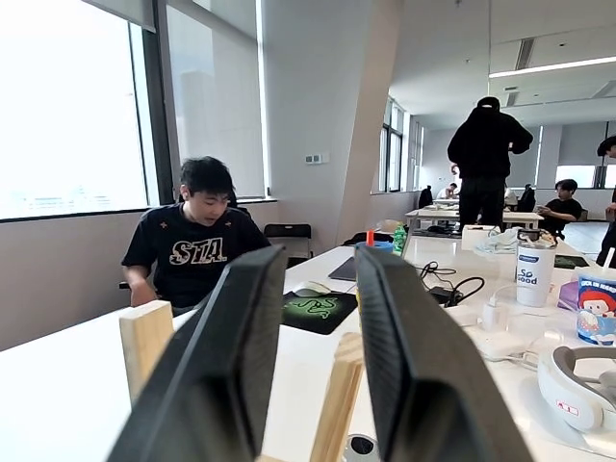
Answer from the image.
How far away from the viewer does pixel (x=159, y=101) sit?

202.2 centimetres

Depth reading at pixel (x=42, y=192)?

152.8 centimetres

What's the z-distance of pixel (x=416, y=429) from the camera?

5.7 centimetres

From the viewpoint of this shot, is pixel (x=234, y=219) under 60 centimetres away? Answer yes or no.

no

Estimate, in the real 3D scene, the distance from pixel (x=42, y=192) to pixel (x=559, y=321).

223.4 centimetres

